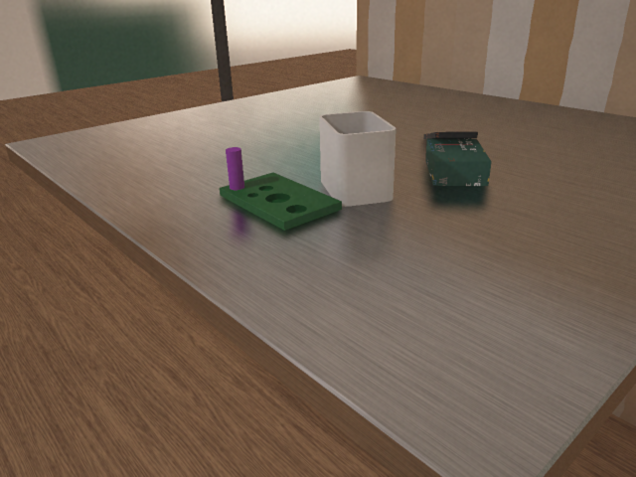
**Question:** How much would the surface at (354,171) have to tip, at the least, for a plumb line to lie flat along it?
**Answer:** Around 0°

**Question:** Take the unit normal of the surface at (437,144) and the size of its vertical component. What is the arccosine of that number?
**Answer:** Around 0°

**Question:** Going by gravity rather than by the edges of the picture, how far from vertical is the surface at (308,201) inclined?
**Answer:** Around 89°

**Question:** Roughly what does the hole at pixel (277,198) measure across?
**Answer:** Around 3 cm

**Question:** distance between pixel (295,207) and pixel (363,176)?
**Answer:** Around 8 cm

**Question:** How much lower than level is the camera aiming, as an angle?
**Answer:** Around 27°

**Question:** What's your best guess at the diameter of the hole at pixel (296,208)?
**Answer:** Around 2 cm

